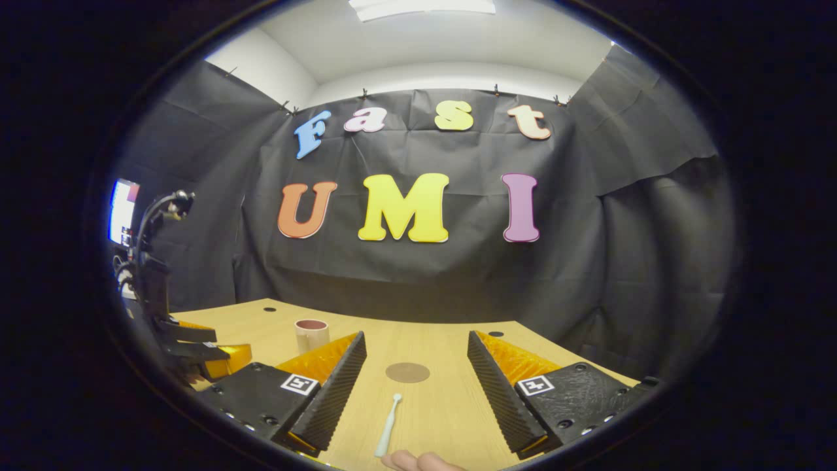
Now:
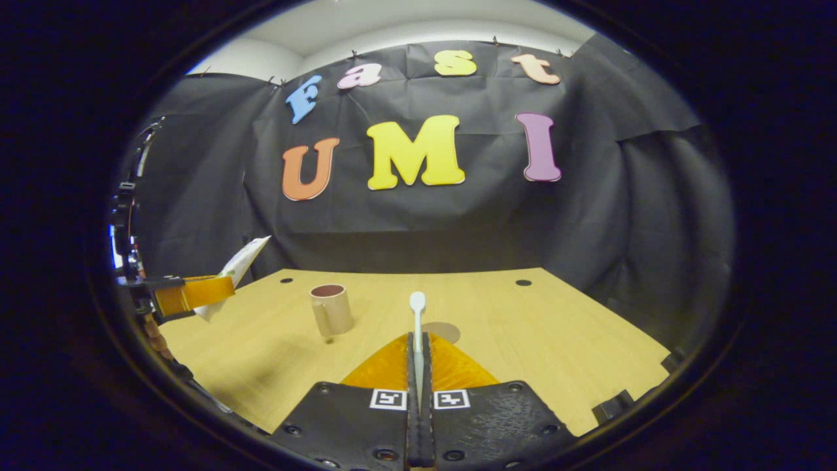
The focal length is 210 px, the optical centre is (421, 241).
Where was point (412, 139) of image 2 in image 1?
[404, 194]
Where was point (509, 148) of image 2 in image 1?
[491, 210]
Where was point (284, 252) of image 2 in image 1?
[270, 283]
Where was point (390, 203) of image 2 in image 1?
[376, 254]
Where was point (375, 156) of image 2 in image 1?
[368, 207]
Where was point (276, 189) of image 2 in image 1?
[271, 221]
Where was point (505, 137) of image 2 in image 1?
[490, 198]
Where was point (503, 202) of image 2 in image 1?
[481, 260]
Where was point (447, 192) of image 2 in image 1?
[430, 250]
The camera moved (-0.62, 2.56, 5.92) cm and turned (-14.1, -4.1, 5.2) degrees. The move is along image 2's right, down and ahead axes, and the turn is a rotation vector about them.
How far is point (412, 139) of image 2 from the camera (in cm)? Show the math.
Match in image 1: (404, 194)
Lens distortion: too large to triangulate
Depth ≈ 71.0 cm
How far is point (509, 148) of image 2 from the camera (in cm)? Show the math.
Match in image 1: (491, 210)
Lens distortion: too large to triangulate
Depth ≈ 63.0 cm
